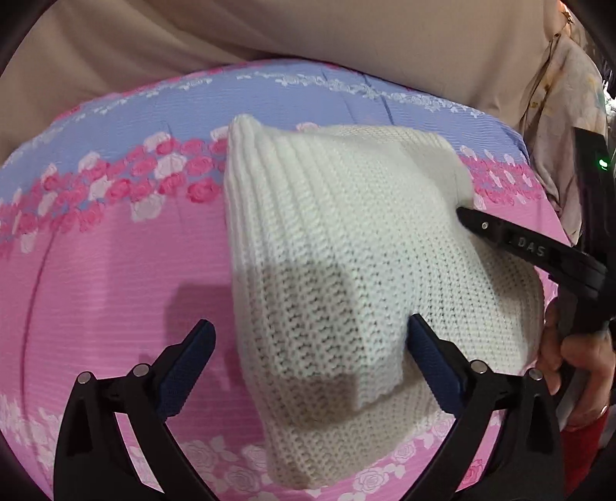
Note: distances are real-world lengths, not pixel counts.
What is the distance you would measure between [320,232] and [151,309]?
12.9 centimetres

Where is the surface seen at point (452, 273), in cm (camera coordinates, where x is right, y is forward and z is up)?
(8.4, 11.6, -1.2)

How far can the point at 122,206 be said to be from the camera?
16.7cm

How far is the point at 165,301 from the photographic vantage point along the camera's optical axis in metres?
0.143

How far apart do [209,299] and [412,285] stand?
12.6 centimetres

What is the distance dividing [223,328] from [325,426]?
0.300ft

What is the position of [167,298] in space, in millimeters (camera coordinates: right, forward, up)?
(-97, 145, -31)

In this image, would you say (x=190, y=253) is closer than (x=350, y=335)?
No

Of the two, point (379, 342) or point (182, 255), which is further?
point (182, 255)

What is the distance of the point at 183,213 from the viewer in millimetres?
176

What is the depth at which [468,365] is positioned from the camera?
6.1cm

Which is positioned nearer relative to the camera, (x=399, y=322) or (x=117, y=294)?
(x=399, y=322)

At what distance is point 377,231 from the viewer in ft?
0.378

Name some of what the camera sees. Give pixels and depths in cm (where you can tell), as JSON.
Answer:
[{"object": "pink floral sheet", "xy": [115, 278], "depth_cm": 14.0}, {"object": "folded white knit garment", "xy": [346, 251]}]

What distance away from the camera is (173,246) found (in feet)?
0.531

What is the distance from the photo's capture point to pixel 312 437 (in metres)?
0.077

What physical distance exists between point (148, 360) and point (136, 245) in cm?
9.0

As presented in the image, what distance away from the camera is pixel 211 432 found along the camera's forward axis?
11.0cm
